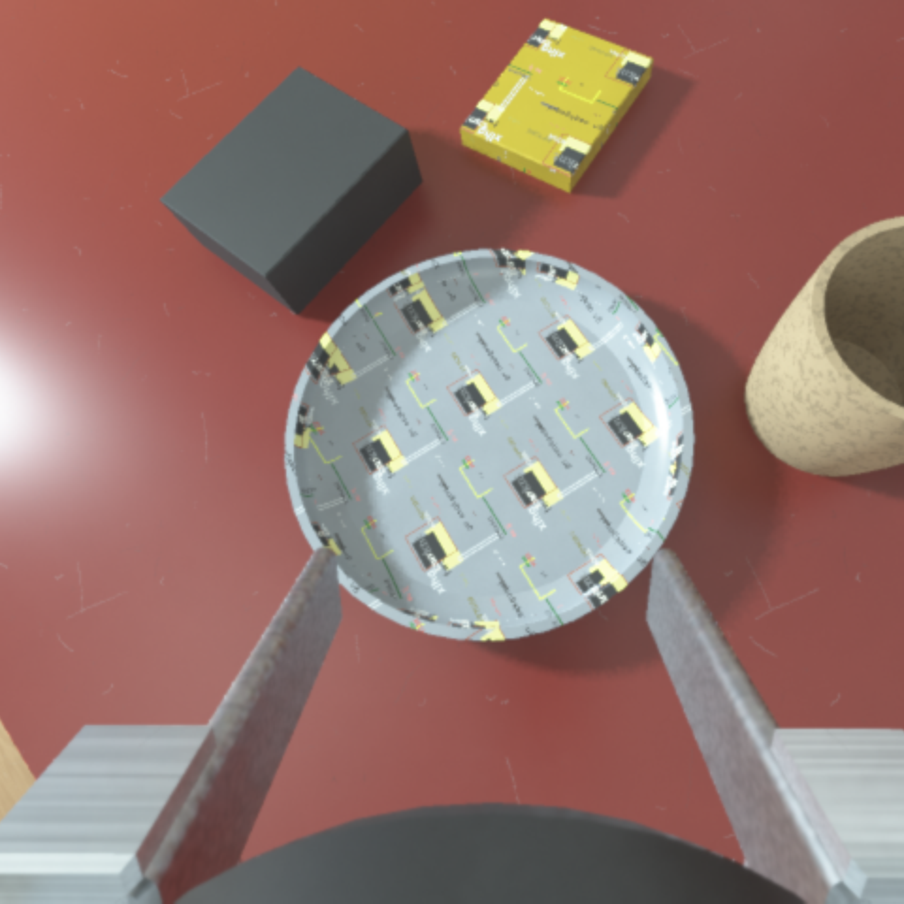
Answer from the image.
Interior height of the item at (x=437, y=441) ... 15 mm
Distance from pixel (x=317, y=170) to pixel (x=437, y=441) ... 141 mm
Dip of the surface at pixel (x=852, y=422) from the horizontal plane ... 90 degrees
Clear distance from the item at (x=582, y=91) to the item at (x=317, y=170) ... 31 mm
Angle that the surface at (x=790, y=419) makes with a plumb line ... 3 degrees
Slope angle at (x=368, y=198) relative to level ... 90 degrees
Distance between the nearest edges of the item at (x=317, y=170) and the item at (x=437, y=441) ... 31 mm
